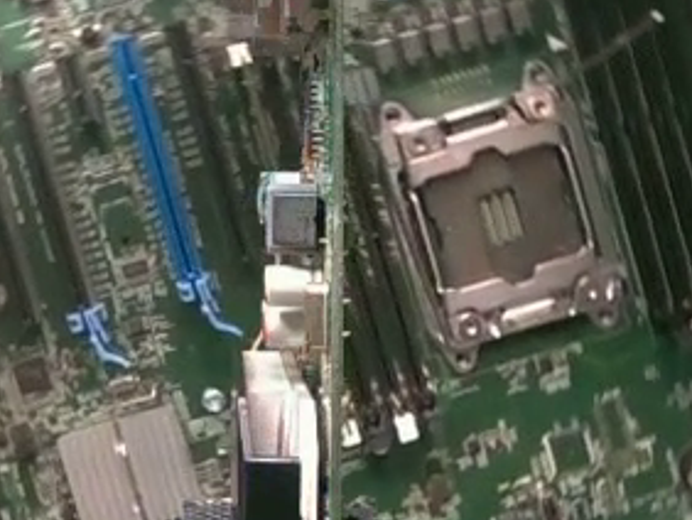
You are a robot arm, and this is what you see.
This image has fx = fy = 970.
In terms of distance to the camera, which is greater: the gpu near x=290, y=447 or point x=590, y=356?
Point x=590, y=356 is the farther one.
Point x=653, y=258: more than 70 cm from the lens or not?
No.
What's the z-distance of point x=467, y=457 from the camera? Roughly is fine.
37 cm or so.
Depth estimate for point x=143, y=138, please. Roughly is fine.
The depth is 34 cm.
Quick one: depth of point x=577, y=202? Roughly is fine.
Close to 37 cm.
Let me know the depth of point x=501, y=221. Roughly is fine.
Roughly 36 cm from the viewpoint.
